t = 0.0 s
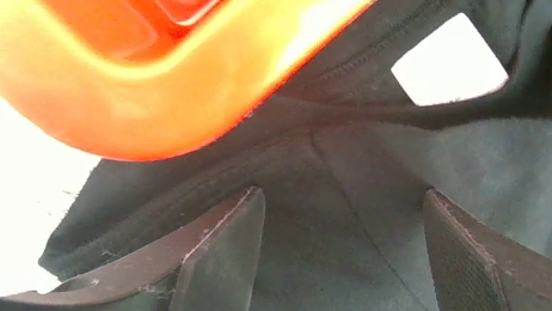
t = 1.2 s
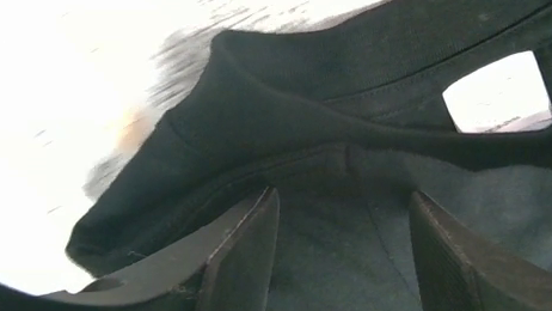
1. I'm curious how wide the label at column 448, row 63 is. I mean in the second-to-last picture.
0.031 meters.
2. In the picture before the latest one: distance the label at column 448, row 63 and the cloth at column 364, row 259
0.071 meters.
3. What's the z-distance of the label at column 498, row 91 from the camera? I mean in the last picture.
0.149 meters.
